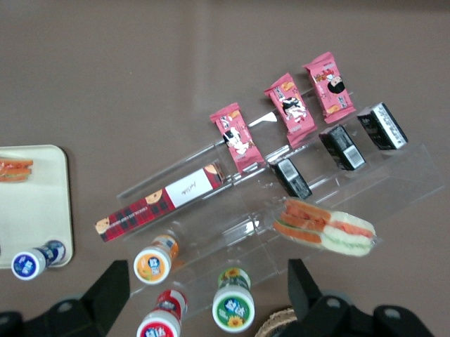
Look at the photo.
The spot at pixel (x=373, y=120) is 134 mm above the table.
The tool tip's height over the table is 419 mm.
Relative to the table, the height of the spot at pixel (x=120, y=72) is 0 mm.
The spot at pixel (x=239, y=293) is 230 mm above the table.
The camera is 570 mm above the table.
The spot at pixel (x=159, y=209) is 113 mm above the table.
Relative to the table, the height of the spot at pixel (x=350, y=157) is 142 mm.
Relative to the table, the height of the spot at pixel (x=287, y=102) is 66 mm.
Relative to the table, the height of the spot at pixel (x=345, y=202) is 0 mm.
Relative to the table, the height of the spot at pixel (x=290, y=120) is 64 mm.
